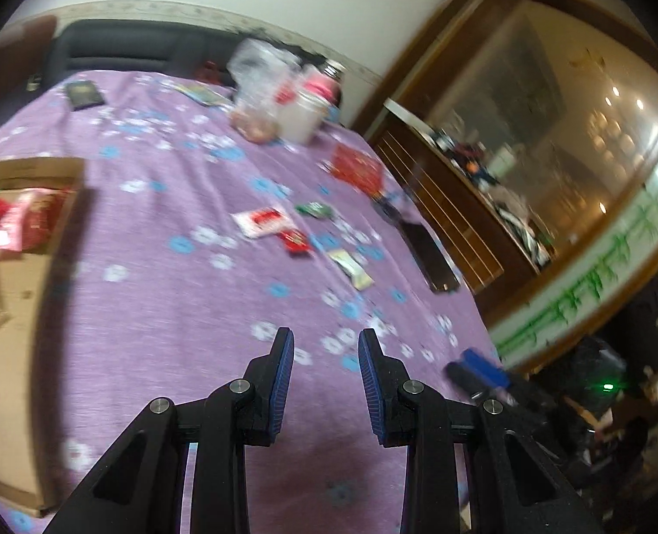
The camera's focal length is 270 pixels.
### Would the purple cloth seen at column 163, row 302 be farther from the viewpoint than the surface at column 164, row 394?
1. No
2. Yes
2

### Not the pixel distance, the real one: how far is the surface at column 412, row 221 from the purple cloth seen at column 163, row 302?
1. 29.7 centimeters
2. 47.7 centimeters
2

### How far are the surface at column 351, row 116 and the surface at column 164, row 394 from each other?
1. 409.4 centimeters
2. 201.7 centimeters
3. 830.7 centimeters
2

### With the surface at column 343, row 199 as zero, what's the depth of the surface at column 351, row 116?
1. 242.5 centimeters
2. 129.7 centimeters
2

